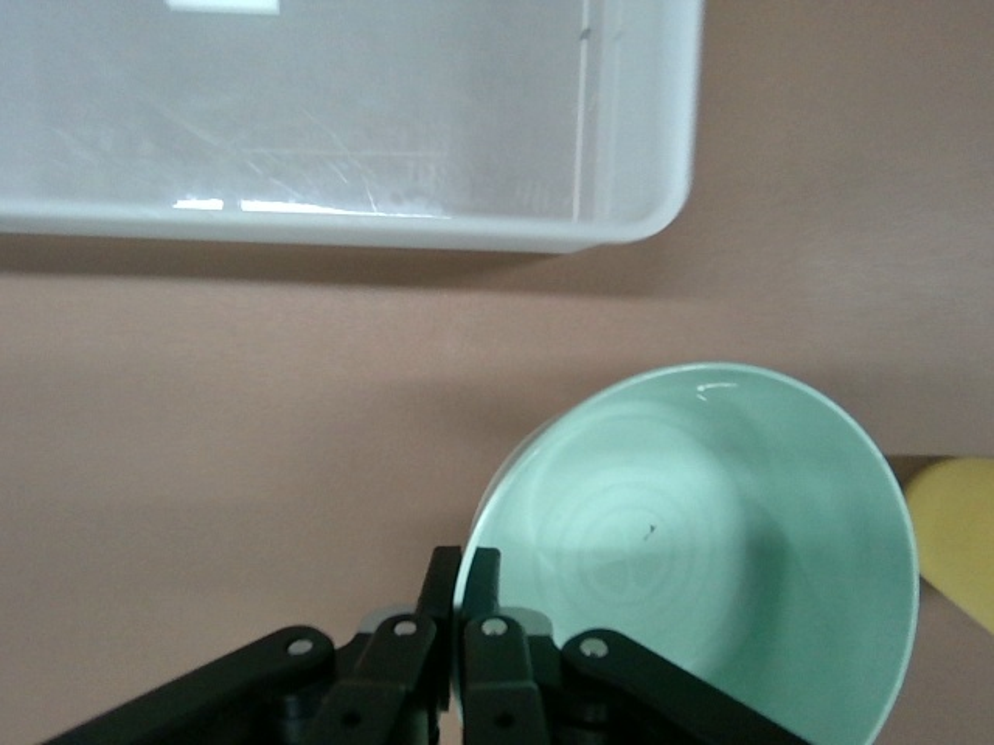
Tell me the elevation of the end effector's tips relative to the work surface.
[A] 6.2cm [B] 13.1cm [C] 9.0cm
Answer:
C
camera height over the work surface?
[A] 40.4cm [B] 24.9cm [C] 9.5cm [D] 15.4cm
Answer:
B
